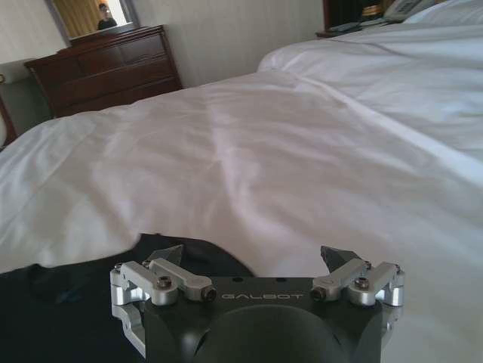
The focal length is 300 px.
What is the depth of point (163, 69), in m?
2.567
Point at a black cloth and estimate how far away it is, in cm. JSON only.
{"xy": [56, 318], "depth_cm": 31.0}
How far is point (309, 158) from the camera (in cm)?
48.6
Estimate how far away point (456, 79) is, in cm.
49.4
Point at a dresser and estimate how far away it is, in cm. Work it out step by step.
Location: (115, 69)
Edge pixels: (42, 90), (171, 54)
Size in pixels = sqrt((171 - 42)^2 + (90 - 54)^2) = 134 px
Real size: about 113.8 cm
Distance = focal length * real size / size in pixels = 300 * 113.8 / 134 = 254.8 cm
